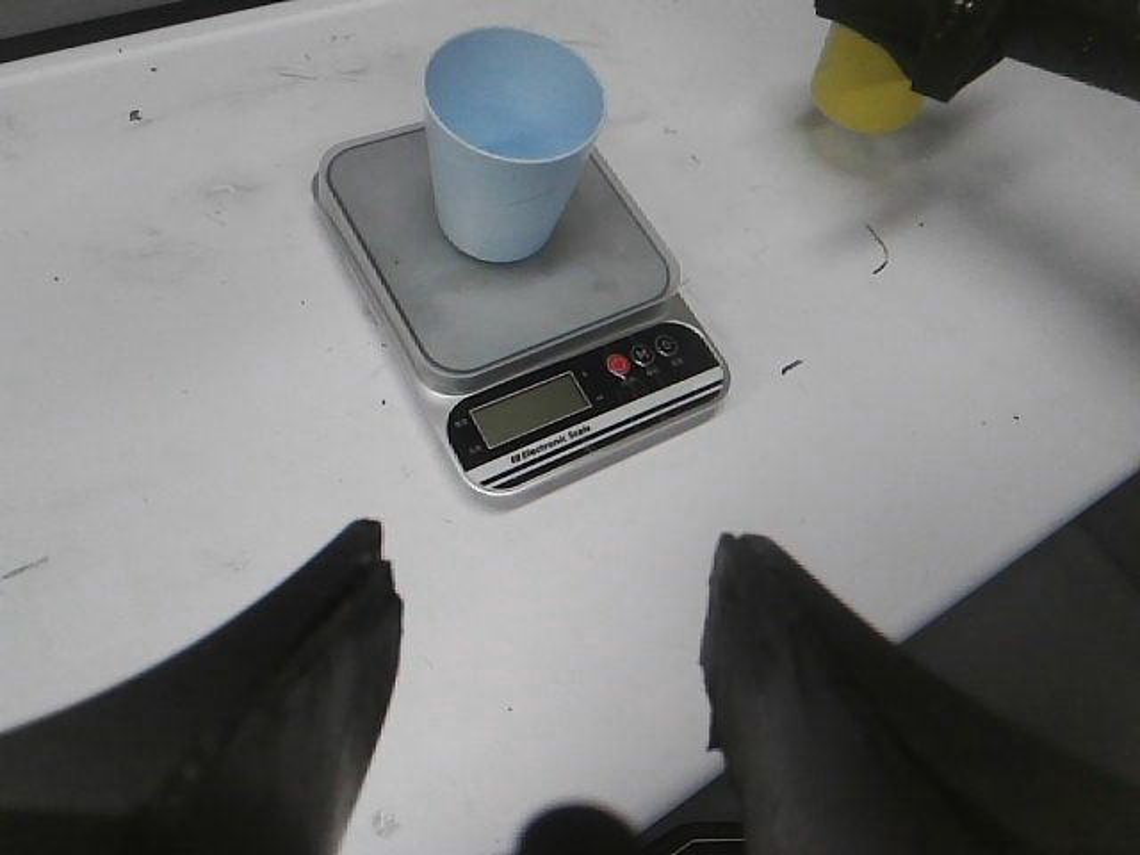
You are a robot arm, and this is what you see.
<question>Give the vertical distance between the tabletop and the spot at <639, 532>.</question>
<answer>0.0 centimeters</answer>
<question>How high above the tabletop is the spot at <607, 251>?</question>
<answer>3.7 centimeters</answer>
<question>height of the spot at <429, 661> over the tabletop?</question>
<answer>0.0 centimeters</answer>
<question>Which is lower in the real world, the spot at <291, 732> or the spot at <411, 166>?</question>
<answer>the spot at <411, 166></answer>
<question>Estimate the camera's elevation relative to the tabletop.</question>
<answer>37.3 centimeters</answer>
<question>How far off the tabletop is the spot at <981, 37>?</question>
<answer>14.3 centimeters</answer>
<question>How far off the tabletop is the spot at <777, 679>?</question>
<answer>27.9 centimeters</answer>
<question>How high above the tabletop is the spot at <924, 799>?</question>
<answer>30.3 centimeters</answer>
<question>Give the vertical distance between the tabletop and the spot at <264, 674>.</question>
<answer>28.8 centimeters</answer>
